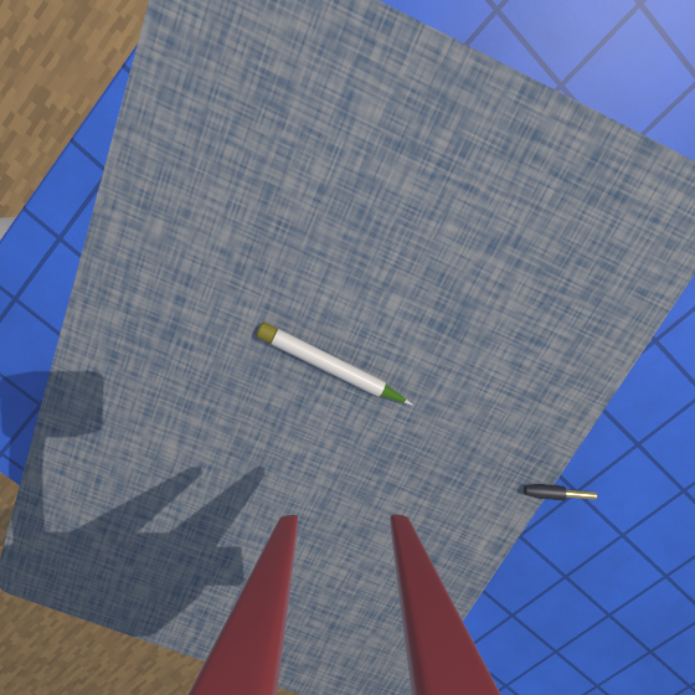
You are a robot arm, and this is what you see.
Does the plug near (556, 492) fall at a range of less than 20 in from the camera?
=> yes
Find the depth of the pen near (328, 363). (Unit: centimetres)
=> 24.8
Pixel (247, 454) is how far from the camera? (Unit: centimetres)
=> 27.5
